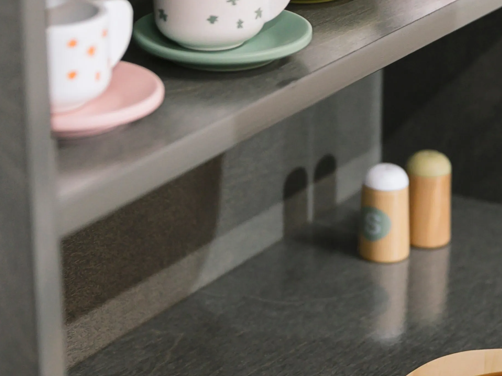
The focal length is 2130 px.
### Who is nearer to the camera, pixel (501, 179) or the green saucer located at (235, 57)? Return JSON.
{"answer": "green saucer located at (235, 57)"}

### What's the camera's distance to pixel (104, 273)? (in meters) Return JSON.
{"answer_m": 1.329}

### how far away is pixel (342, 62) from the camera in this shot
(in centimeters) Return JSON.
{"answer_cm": 116.6}

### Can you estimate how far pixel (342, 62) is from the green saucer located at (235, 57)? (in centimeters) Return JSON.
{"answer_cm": 6.9}

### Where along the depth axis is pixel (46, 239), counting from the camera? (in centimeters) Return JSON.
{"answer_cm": 99.1}

